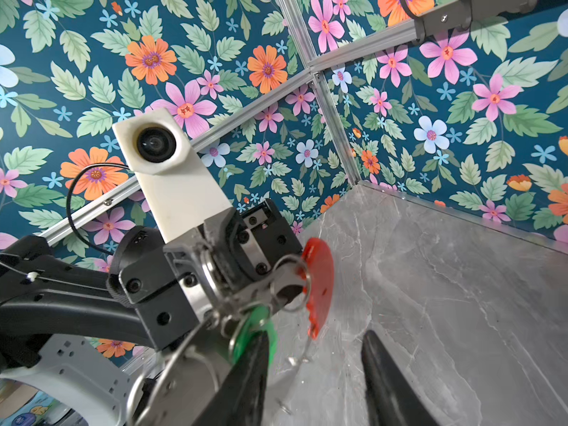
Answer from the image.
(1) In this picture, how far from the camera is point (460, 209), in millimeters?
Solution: 548 mm, roughly.
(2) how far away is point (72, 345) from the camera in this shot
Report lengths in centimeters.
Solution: Approximately 37.6 cm.
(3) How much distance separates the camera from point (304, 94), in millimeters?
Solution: I'd say 755 mm.
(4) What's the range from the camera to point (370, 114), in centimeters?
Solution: 63.7 cm or so.
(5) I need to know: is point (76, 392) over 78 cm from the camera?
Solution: no
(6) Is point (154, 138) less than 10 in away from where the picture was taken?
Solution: yes
